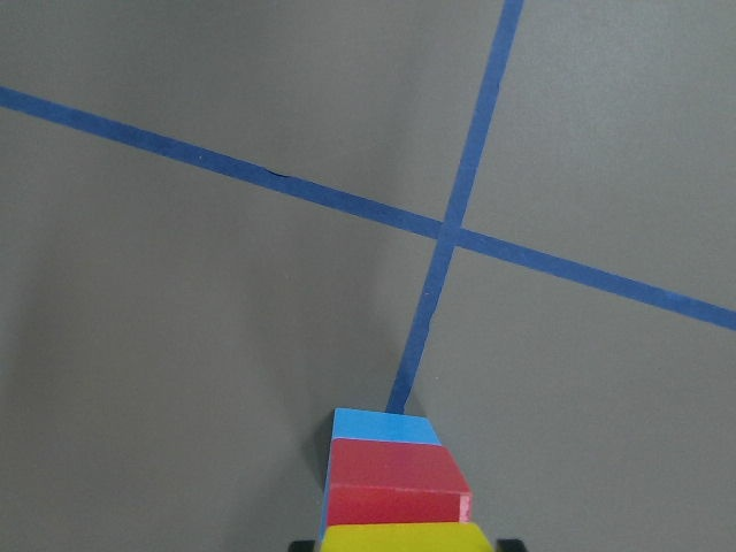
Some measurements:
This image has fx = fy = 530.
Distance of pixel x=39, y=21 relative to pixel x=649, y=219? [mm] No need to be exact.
333 mm
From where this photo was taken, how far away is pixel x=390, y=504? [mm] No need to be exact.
181 mm
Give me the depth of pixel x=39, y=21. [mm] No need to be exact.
273 mm
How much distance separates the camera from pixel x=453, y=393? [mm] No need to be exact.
281 mm
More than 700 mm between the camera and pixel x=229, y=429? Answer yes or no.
no
